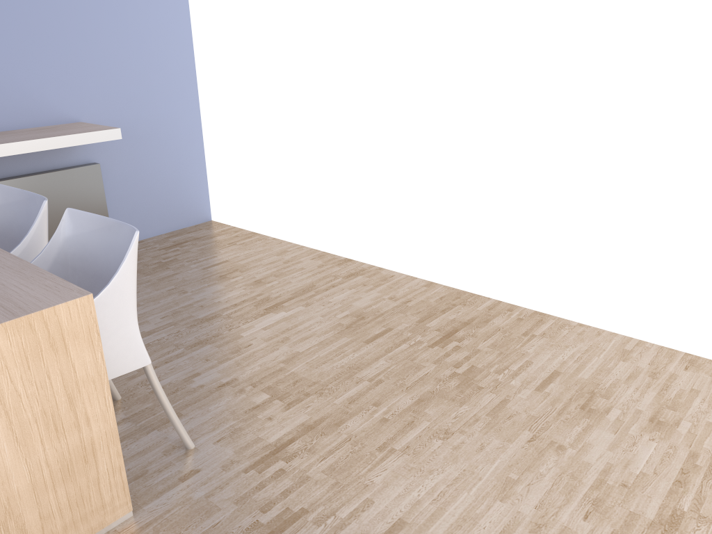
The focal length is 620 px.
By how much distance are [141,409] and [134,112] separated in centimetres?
238

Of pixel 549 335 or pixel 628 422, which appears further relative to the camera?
pixel 549 335

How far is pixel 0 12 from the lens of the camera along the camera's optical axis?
3.33 meters

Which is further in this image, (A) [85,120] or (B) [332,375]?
(A) [85,120]

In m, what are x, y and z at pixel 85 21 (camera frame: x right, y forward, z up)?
(-1.62, 3.68, 1.46)

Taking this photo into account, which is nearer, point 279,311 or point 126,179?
point 279,311

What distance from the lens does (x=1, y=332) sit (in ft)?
4.67

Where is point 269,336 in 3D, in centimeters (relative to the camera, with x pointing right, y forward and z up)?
(-41, 290, -32)

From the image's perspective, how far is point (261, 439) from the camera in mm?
2164

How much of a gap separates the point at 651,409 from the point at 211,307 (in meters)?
2.09

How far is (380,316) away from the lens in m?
3.07

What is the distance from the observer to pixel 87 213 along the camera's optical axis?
2063 millimetres

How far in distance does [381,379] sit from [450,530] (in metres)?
0.84

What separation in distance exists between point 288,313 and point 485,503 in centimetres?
154

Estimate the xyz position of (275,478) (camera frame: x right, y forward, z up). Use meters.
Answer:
(-0.26, 1.97, -0.68)

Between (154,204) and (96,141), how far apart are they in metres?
0.92

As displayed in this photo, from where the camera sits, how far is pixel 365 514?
1816 millimetres

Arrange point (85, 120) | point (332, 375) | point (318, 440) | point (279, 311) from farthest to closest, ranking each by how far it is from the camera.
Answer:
point (85, 120) > point (279, 311) > point (332, 375) > point (318, 440)

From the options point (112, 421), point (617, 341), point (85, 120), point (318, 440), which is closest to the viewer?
point (112, 421)

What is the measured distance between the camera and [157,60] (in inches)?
161

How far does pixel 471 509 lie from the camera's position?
183 cm

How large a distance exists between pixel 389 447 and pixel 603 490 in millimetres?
684

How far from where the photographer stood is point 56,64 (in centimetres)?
361
